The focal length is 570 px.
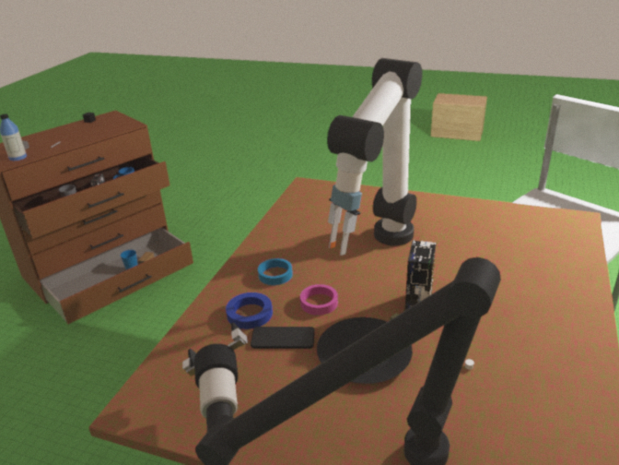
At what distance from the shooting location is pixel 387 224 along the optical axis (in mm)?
1655

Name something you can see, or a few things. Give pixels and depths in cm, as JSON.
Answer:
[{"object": "box", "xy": [419, 272], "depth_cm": 131.4}, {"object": "phone", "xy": [283, 338], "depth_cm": 132.9}]

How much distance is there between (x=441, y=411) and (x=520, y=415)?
0.830 ft

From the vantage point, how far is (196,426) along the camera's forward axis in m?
1.132

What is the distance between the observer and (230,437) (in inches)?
37.26

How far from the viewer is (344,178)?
4.284 ft

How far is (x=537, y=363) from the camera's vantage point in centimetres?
123.6

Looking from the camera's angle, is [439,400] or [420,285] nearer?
[439,400]

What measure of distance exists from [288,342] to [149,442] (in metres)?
0.369

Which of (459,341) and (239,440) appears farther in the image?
(239,440)

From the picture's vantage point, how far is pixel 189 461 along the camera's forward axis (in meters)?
1.080

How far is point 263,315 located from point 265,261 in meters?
0.229

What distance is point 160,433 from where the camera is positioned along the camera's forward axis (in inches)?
44.17

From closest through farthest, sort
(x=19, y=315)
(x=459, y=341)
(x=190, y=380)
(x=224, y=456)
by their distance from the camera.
1. (x=459, y=341)
2. (x=224, y=456)
3. (x=190, y=380)
4. (x=19, y=315)

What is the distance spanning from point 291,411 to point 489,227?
1.036 meters

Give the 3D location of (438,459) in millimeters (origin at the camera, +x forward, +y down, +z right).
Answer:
(1007, 401, 229)

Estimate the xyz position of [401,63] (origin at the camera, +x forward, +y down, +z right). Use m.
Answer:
(1.406, -0.416, 0.226)

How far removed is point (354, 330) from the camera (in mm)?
1342
